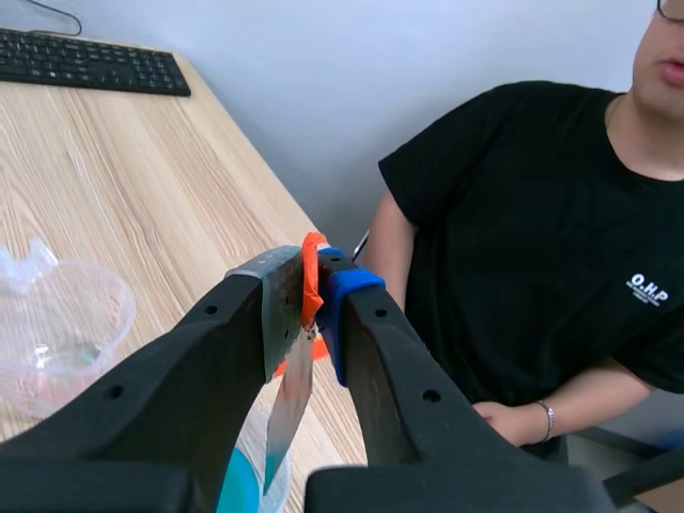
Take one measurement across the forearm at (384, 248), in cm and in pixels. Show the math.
Physical size ≈ 8.0 cm
Edges: (366, 246), (412, 253)
Size in pixels = √((412 - 366)² + (253 - 246)²) = 47 px
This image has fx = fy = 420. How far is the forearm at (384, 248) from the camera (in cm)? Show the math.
Depth = focal length × physical size / size in pixels = 420 × 8.0 / 47 = 71.5 cm
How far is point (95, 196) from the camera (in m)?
0.473
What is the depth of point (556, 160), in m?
0.575
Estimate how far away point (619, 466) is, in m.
1.573
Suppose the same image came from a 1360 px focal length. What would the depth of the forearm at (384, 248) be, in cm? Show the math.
Depth = focal length × physical size / size in pixels = 1360 × 8.0 / 47 = 231.5 cm
